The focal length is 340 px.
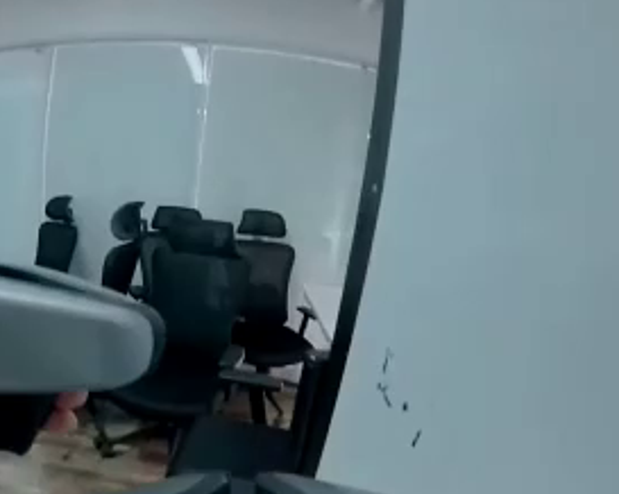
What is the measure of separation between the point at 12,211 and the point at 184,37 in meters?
1.818

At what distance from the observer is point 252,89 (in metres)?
2.317

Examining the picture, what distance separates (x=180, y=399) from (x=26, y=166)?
217.4 centimetres

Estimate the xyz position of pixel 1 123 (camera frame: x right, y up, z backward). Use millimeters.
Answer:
(-2272, 1075, -1971)

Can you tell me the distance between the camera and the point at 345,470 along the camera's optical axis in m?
0.184

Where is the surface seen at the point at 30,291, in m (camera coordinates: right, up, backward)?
(-0.072, -0.009, -0.071)

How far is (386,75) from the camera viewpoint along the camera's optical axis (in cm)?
19.7

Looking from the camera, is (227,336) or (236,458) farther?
(227,336)

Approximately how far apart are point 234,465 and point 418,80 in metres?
1.118

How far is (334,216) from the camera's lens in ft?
8.138

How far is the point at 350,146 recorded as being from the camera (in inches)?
97.08

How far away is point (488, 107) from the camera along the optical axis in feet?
0.431

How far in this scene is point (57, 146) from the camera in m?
2.080

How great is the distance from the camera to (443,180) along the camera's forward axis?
153 millimetres

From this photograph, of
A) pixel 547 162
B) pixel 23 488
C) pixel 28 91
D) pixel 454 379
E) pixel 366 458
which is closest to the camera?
pixel 547 162

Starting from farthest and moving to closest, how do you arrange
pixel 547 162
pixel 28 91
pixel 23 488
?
pixel 28 91 > pixel 23 488 > pixel 547 162

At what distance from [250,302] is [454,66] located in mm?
2109

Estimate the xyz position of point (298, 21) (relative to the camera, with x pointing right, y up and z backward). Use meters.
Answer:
(-0.029, 1.610, -2.316)

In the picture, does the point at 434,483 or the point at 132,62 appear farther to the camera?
the point at 132,62

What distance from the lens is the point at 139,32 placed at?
2.113 metres

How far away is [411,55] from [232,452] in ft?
3.822

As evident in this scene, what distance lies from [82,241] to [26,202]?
0.572 meters
